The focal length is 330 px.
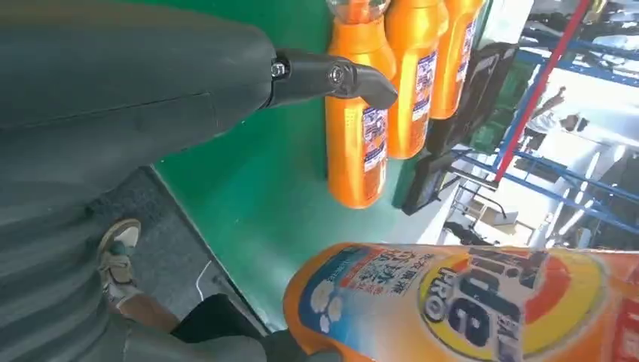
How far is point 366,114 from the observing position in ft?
1.18

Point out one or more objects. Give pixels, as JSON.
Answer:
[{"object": "green tabletop", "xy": [249, 196]}, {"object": "shoe", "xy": [120, 253]}]
